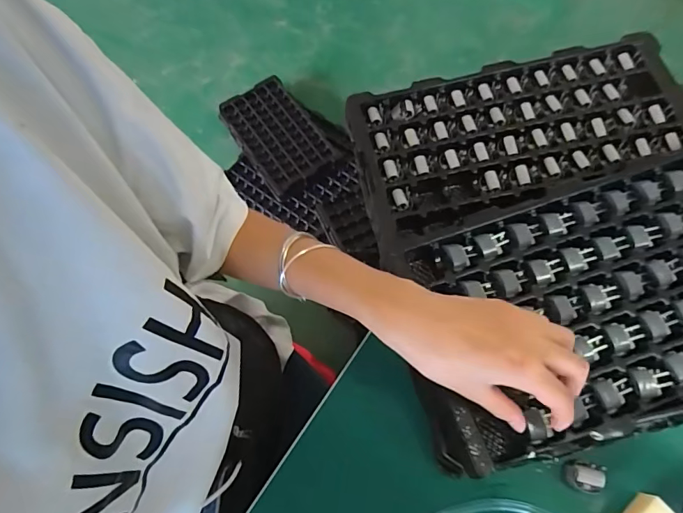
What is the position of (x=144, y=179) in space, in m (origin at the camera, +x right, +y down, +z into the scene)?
(-0.133, -0.052, 0.304)

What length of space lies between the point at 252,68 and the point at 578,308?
146.3 cm

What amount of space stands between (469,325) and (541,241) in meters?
0.158

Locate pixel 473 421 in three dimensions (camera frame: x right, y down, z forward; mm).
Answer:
(102, 127, 349)

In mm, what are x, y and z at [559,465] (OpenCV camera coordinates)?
(186, 179, 385)

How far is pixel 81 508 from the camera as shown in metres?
0.261

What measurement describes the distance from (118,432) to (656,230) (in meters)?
0.465

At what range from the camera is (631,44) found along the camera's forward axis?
1.671 feet

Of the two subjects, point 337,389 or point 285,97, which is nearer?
point 337,389

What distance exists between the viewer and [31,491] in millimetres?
230

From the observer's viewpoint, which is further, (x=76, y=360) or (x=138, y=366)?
(x=138, y=366)

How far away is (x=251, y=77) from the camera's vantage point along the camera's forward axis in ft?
5.042

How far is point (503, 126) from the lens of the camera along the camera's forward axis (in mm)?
491

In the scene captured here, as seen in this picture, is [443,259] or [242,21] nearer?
[443,259]

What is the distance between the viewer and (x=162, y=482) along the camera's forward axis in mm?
342

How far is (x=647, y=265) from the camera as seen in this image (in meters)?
0.396

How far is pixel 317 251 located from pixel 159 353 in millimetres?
142

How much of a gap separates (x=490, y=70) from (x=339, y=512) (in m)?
0.483

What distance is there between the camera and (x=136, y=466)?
320mm

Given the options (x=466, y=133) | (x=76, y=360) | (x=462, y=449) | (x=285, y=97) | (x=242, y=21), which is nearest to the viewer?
(x=76, y=360)

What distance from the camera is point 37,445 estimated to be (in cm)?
23.4

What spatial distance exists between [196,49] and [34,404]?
171.1 cm

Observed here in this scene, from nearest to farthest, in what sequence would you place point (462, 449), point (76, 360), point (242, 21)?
1. point (76, 360)
2. point (462, 449)
3. point (242, 21)
